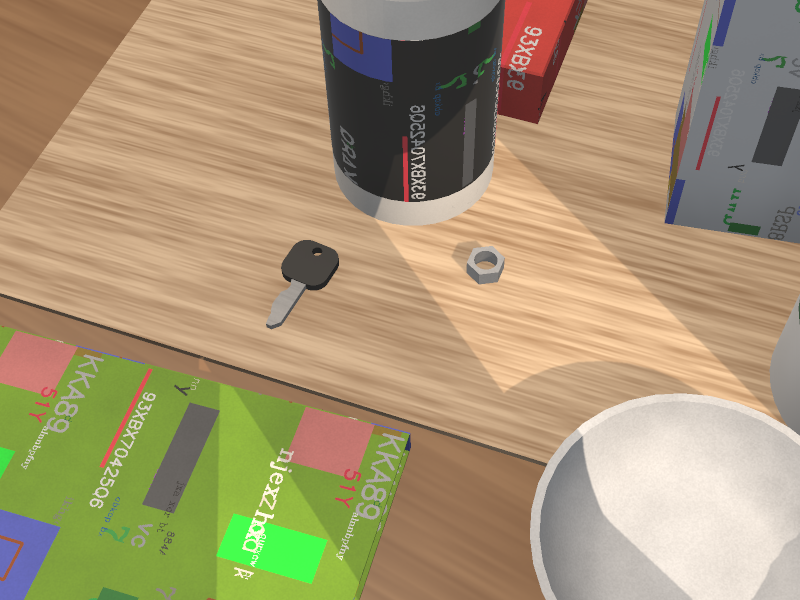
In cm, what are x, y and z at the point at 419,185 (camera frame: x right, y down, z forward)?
(0.7, -4.4, 43.9)

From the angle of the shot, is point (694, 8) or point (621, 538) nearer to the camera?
point (621, 538)

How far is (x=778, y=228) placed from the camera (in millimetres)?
445

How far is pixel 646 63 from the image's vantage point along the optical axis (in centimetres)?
50.9

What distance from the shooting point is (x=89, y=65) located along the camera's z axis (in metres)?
0.519

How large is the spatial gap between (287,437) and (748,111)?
0.643ft

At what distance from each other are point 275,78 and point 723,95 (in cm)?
20.3

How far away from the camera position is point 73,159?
0.483 metres

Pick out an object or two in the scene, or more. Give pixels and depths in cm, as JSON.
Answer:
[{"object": "key", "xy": [302, 276], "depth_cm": 44.2}]

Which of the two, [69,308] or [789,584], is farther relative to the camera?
[69,308]

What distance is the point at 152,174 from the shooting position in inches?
18.80

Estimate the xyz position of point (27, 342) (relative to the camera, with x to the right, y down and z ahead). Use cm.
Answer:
(-13.6, 1.6, 42.0)

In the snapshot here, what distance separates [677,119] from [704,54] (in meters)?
0.075

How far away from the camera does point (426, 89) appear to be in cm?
39.8

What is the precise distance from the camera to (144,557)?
0.372 metres

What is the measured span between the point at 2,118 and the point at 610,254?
0.268 metres

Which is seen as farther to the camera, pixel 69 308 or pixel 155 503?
pixel 69 308

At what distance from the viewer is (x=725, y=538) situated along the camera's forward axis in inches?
14.83
